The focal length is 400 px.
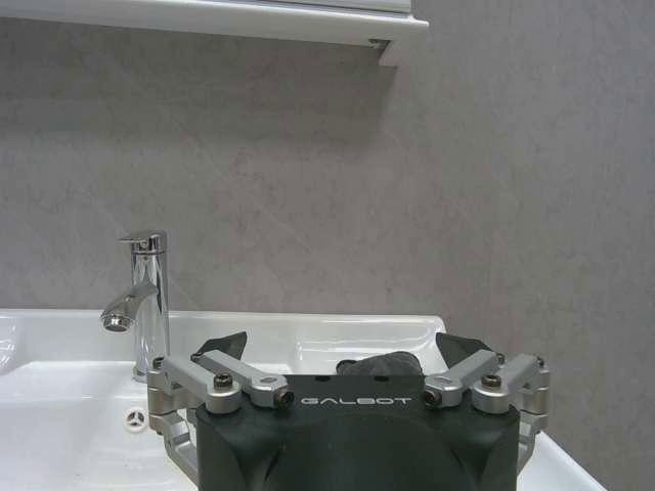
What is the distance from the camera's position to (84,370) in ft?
1.73

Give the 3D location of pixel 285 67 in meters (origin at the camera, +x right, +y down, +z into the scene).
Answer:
(-0.049, -0.252, 0.554)

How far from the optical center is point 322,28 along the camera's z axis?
46.2 cm

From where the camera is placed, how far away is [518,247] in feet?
2.03

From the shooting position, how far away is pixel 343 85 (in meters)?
0.56

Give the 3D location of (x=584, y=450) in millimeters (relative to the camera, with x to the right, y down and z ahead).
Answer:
(454, 349, 674)

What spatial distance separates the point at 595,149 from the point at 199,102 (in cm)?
59.8

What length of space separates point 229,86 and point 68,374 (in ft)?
1.45

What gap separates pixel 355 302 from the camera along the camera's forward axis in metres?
0.61

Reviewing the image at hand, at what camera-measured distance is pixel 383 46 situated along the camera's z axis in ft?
1.75

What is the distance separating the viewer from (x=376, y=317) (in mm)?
598

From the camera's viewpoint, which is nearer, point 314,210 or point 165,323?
point 165,323

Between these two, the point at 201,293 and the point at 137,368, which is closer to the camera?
the point at 137,368

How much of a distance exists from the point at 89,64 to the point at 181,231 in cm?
25.3

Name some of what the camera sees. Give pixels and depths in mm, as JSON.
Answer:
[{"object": "towel", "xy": [380, 365], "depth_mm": 488}]

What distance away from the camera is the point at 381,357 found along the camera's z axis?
512 mm

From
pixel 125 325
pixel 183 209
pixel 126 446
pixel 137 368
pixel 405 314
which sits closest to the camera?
pixel 125 325

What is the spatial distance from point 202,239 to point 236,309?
0.374 feet
